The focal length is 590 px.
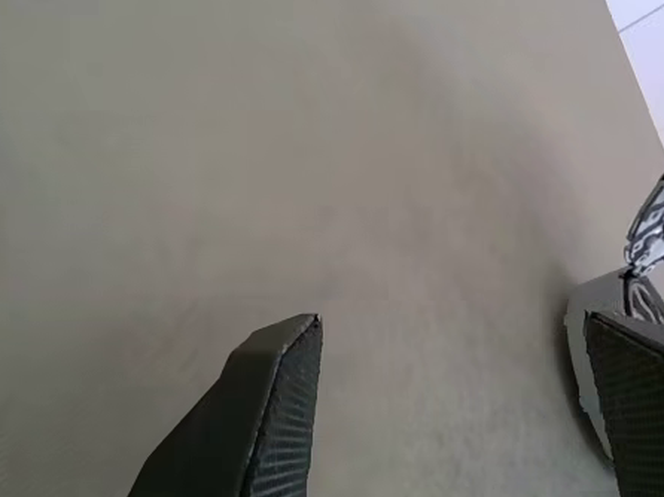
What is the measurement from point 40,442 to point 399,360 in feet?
0.294

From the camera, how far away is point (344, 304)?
14.7 centimetres

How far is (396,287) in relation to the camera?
6.52 inches

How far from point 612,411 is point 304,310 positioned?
71 millimetres

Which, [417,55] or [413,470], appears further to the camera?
[417,55]

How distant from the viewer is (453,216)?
207mm

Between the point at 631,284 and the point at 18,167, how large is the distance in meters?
0.224

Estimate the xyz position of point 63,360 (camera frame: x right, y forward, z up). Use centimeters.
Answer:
(-4.2, 9.5, -1.8)

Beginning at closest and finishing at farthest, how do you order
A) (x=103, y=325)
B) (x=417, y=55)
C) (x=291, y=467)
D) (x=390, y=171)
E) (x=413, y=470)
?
(x=291, y=467)
(x=103, y=325)
(x=413, y=470)
(x=390, y=171)
(x=417, y=55)

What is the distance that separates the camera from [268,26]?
169mm

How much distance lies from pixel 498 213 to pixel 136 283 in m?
0.164

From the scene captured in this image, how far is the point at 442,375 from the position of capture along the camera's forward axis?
0.166 meters

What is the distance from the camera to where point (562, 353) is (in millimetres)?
231

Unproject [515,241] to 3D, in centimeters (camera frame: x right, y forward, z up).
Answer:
(7.6, 23.9, 0.3)

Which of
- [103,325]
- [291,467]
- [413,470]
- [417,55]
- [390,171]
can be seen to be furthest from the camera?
[417,55]

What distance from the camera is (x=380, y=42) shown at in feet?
0.706

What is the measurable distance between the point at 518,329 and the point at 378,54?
0.112 m

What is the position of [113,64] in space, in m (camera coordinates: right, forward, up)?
(-0.044, 0.125, 0.038)

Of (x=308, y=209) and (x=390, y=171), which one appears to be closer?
(x=308, y=209)

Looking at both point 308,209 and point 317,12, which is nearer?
point 308,209

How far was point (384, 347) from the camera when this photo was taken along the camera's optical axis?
0.152 m

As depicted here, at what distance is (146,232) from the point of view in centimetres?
11.5
